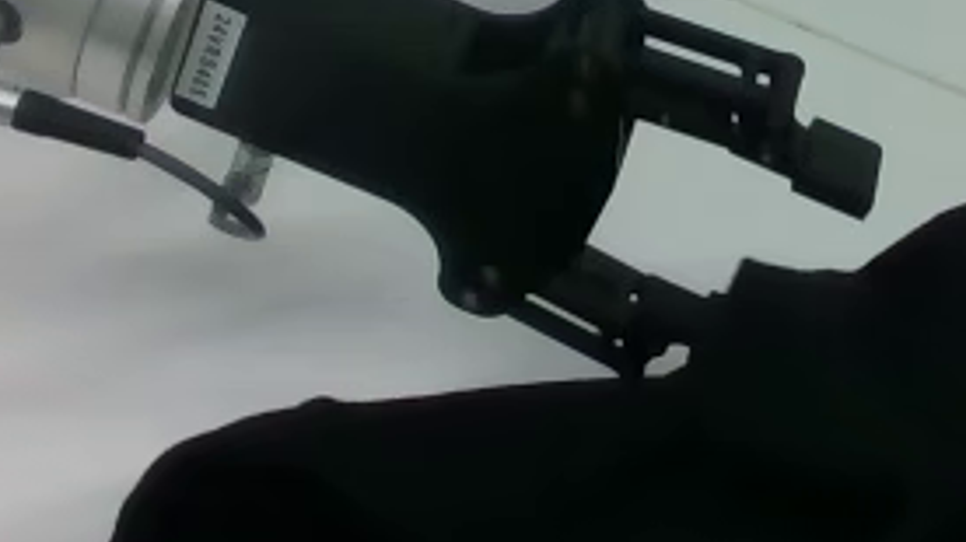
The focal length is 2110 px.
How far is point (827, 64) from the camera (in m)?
0.798
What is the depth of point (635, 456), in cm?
47.0
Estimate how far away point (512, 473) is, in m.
0.464
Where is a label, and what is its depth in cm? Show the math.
Pixel: (218, 33)
Opposite edges: (192, 104), (227, 8)
Size in the image = √((227 - 192)² + (104 - 8)²) = 102 px
Real size ≈ 2.3 cm
Depth = focal length × real size / size in the image = 2110 × 2.3 / 102 = 47.6 cm
